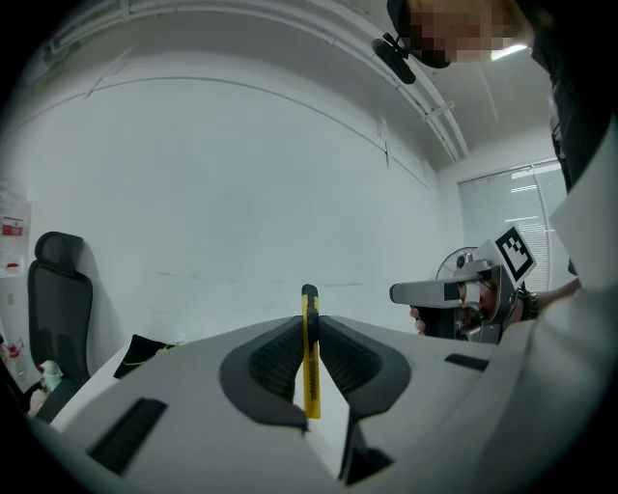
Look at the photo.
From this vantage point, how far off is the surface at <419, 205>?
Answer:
about 49.4in
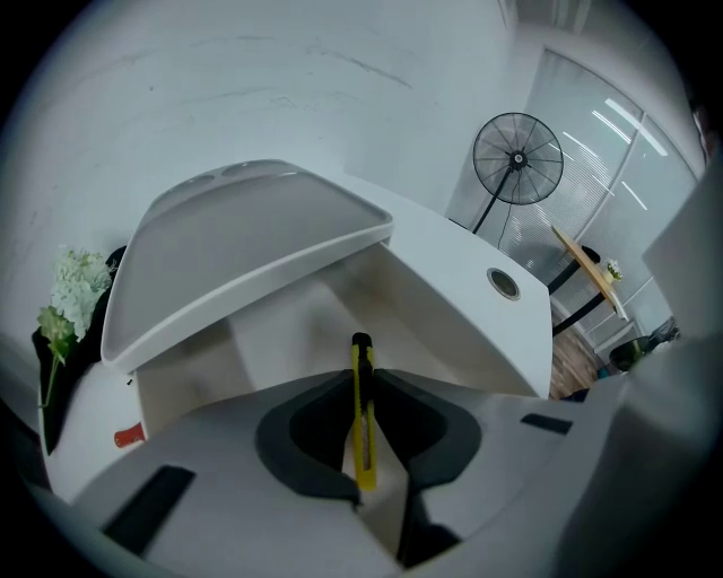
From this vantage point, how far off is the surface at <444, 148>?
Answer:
about 30.7in
